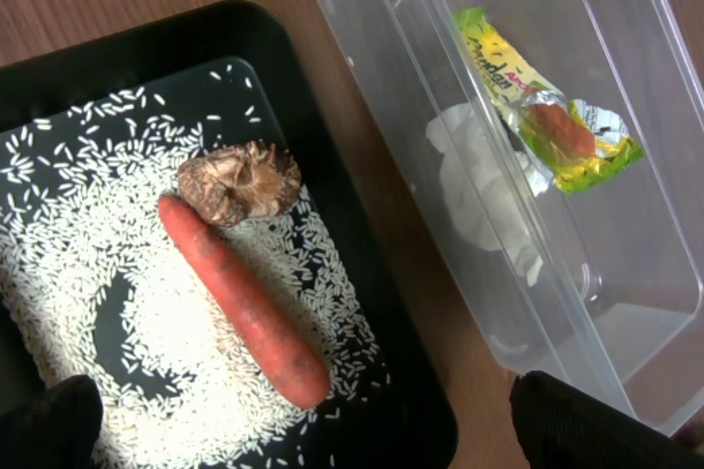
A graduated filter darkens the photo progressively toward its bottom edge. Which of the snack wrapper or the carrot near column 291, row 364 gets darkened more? the carrot
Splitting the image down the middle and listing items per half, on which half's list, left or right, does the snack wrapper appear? right
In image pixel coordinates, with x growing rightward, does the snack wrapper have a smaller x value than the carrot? no
